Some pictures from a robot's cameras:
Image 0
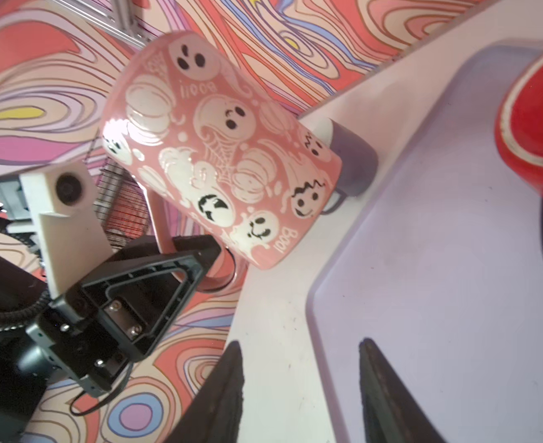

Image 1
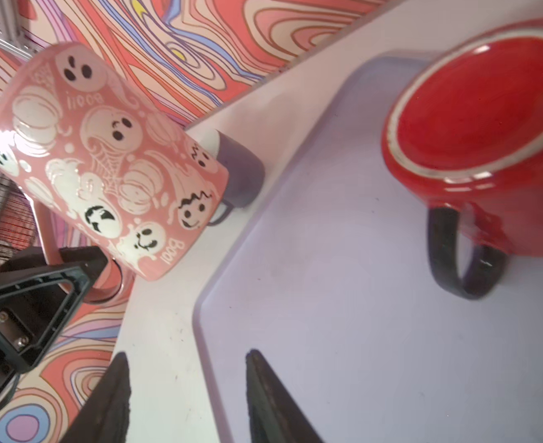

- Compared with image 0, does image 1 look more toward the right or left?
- Right
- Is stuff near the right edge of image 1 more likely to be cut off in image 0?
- Yes
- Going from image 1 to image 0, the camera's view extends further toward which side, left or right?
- Left
